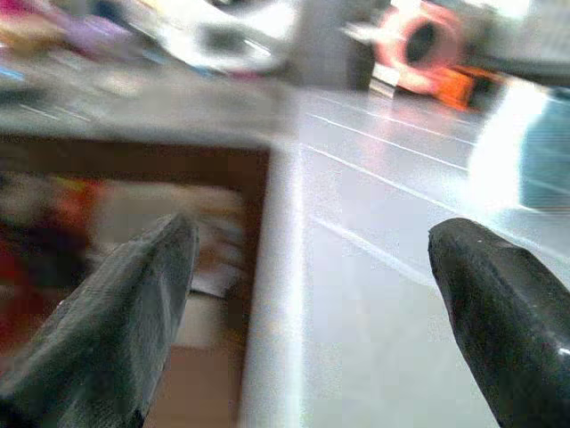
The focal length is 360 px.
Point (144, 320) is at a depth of 0.069 m.
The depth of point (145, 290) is 0.069 m.
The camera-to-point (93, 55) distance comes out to 0.831 m.
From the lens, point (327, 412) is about 0.127 m away.
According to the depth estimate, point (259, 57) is 0.762 m from the camera.
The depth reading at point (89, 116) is 0.442 m.
